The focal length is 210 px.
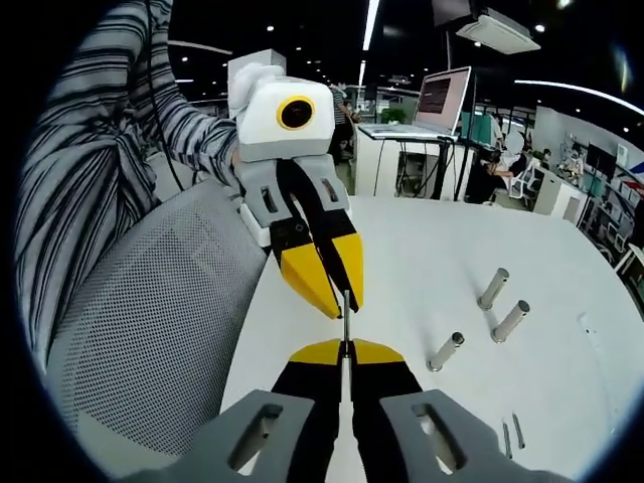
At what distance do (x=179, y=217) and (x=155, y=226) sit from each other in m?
0.037

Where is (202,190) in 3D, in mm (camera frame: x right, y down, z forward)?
(-187, -79, 252)

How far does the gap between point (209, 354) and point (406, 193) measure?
252.4cm

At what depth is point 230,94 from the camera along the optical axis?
0.392ft

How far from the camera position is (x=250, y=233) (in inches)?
12.79

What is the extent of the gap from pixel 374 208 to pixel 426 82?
648 millimetres

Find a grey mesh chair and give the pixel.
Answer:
(151, 322)

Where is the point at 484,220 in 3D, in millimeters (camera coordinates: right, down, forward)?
(383, -66, 447)

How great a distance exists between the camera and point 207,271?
9.24 inches

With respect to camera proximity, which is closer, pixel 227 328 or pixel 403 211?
pixel 227 328

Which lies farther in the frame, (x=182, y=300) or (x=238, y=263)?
(x=238, y=263)

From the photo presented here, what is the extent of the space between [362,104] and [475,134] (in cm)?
344.7

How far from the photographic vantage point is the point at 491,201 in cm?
193.3

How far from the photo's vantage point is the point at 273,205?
0.138m

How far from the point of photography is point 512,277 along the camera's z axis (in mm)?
285

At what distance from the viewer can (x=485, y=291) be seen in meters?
0.241

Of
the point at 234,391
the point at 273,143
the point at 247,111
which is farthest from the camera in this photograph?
the point at 234,391

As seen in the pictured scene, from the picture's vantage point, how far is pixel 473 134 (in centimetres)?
128.7
